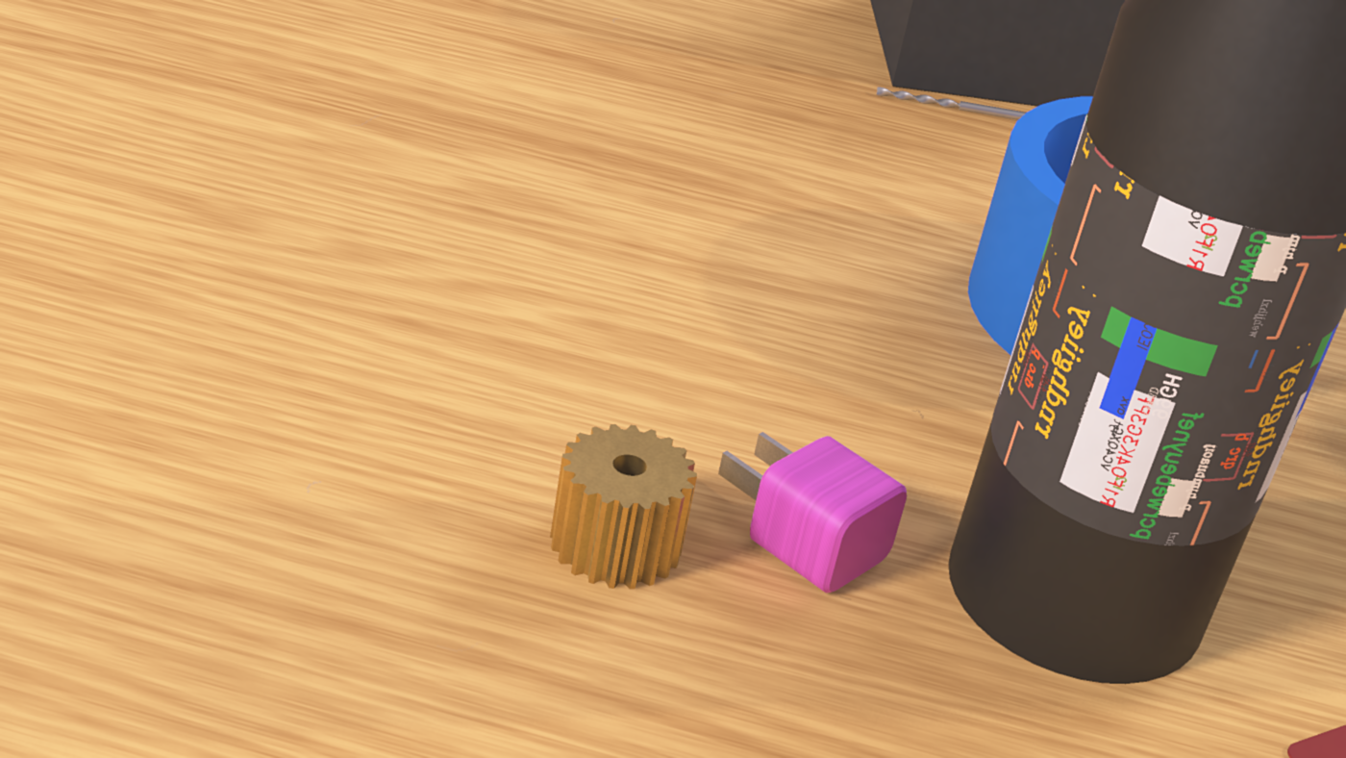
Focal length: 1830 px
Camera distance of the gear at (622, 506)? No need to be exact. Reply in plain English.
389 mm or so.
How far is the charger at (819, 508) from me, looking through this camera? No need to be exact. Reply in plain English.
Roughly 402 mm from the viewpoint.
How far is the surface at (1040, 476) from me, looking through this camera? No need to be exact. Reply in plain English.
Around 383 mm.
